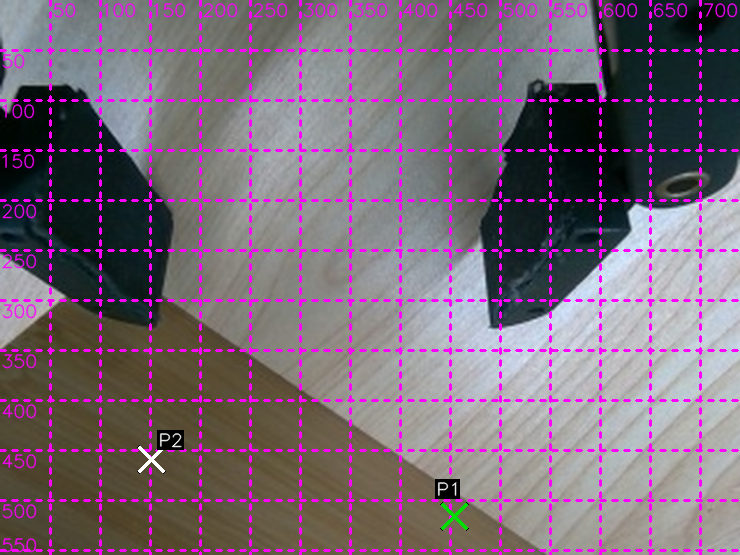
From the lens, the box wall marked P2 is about 8 cm away.
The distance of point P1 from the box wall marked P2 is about 8 cm.
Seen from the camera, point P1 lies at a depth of 12 cm.
